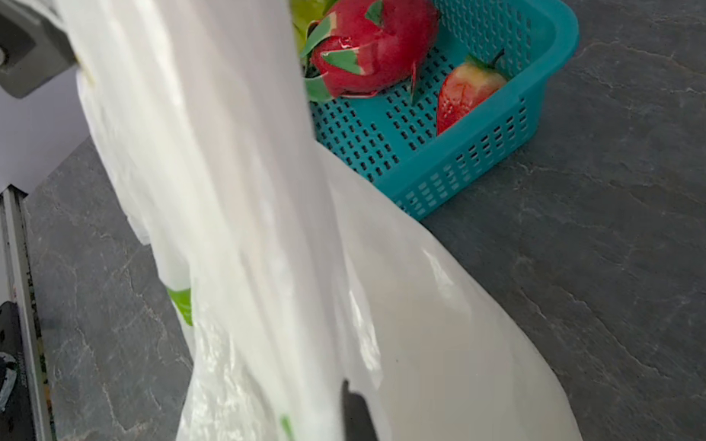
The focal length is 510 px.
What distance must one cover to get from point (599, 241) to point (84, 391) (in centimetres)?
46.8

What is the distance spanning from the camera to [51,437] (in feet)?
1.670

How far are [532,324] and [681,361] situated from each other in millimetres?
81

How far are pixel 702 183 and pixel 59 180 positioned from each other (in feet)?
2.390

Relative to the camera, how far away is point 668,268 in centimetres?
33.5

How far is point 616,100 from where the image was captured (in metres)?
0.393

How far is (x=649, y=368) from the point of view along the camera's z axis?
12.63 inches

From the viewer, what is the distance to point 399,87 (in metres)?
0.488

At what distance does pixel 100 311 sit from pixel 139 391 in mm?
114

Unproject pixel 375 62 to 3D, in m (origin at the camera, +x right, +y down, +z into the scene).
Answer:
(0.019, -0.130, 0.430)

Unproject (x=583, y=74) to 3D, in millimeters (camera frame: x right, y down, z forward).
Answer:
(187, -113, 413)

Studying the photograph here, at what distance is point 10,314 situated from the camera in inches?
23.55

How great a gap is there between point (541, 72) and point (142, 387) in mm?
412

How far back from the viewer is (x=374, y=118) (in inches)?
19.16

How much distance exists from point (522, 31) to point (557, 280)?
163mm

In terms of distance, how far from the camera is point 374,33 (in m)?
0.419

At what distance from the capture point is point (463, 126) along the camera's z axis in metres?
0.315

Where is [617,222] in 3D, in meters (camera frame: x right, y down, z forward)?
(0.178, -0.002, 0.359)
